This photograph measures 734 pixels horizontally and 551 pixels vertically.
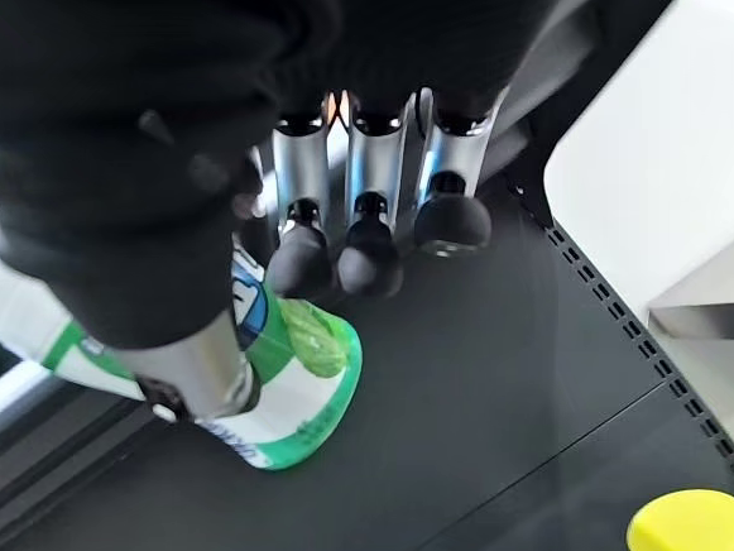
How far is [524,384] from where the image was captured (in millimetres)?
468

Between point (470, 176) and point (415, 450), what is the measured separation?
1.313 ft

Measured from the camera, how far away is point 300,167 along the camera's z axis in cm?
13.1

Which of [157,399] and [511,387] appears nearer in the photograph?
[157,399]

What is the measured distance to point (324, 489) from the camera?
1.464 feet

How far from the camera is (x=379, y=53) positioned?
71 millimetres

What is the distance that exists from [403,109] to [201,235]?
0.284 feet

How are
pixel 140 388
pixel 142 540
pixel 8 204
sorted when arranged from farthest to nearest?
pixel 142 540 → pixel 140 388 → pixel 8 204

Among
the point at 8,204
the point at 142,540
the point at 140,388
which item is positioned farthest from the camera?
the point at 142,540

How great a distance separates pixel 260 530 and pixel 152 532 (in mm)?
129

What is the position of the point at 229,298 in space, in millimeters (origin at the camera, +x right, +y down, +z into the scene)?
(-28, 5, 79)

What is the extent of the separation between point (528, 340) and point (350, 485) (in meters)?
0.265

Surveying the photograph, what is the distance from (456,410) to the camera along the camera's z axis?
46.2 cm

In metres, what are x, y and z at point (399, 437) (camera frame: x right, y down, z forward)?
(0.037, 0.187, 0.457)

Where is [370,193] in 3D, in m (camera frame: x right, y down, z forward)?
(0.001, -0.029, 0.142)

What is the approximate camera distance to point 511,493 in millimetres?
443

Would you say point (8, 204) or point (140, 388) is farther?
point (140, 388)

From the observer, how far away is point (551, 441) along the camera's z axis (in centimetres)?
45.6

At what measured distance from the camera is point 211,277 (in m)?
0.070

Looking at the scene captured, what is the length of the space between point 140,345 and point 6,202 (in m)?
0.033

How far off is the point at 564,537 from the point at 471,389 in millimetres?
178

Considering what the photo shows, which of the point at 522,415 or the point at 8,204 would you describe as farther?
the point at 522,415

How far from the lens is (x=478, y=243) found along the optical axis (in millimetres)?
122
